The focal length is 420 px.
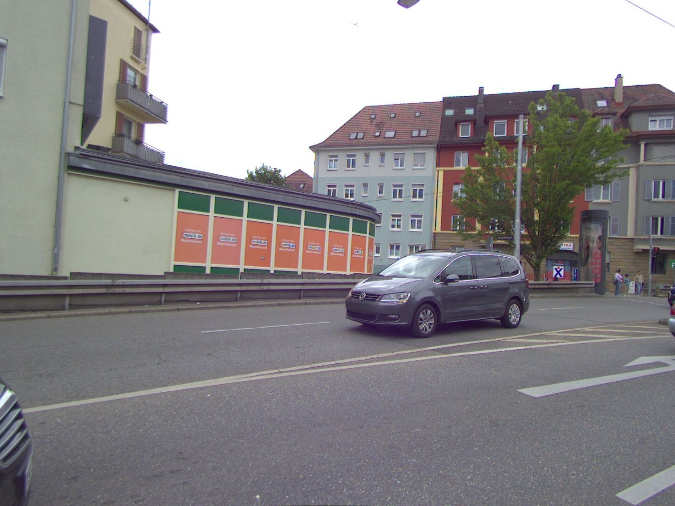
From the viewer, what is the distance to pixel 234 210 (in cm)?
1384

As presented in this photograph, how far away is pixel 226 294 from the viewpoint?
38.7 feet

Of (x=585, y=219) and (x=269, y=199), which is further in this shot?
(x=585, y=219)

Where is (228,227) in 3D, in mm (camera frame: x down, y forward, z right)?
(-808, 13731, -3647)

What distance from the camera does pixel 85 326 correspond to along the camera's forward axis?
24.4ft

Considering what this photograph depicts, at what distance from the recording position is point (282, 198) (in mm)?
15012

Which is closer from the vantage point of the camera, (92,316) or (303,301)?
(92,316)

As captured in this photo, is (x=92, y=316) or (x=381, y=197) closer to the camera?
(x=92, y=316)

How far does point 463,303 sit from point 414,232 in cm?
3754

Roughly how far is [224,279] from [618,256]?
4131 cm

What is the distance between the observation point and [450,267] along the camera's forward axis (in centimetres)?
864

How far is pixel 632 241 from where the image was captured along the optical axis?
39.4 m

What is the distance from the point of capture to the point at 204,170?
13.2 metres

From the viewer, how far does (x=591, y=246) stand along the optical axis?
81.4 feet

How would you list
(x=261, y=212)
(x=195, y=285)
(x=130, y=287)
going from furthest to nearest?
1. (x=261, y=212)
2. (x=195, y=285)
3. (x=130, y=287)

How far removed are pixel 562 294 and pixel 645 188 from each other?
86.7 ft

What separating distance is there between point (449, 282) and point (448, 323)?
801mm

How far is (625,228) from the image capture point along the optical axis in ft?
132

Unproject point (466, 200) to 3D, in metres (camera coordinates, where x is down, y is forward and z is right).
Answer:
(-2.91, 24.40, 7.48)

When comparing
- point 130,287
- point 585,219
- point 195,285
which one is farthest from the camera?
point 585,219

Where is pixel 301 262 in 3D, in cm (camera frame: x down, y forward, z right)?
(34, 1555, -135)

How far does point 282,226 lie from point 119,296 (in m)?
6.25

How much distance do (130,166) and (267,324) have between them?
22.1 ft
